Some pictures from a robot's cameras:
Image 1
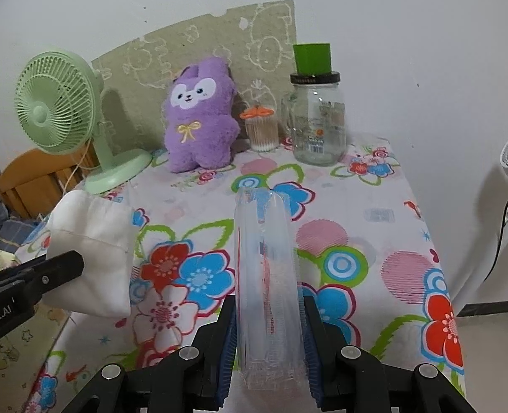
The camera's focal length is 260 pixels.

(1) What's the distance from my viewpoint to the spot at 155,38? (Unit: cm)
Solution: 43.8 centimeters or so.
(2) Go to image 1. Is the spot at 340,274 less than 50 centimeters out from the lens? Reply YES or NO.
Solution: YES
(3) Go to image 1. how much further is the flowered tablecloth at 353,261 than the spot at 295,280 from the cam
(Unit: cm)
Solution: 11.2 centimeters, approximately.
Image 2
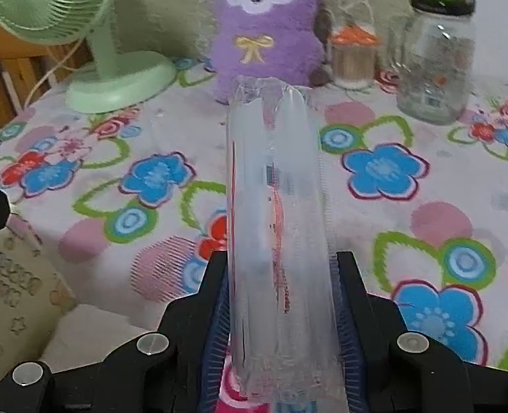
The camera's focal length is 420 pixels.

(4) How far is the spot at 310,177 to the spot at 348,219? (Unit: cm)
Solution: Around 22.0 centimeters.
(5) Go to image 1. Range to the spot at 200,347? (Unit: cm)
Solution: It's about 8.0 centimeters away.
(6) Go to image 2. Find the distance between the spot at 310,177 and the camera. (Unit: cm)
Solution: I'd estimate 12.5 centimeters.
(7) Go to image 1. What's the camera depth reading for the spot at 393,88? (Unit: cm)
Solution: Looks like 40.3 centimeters.
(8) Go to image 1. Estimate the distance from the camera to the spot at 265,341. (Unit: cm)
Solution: 9.2 centimeters, roughly.
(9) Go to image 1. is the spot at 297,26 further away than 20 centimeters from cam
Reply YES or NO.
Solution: YES
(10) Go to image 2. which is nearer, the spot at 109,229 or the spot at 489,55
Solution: Going with the spot at 109,229.
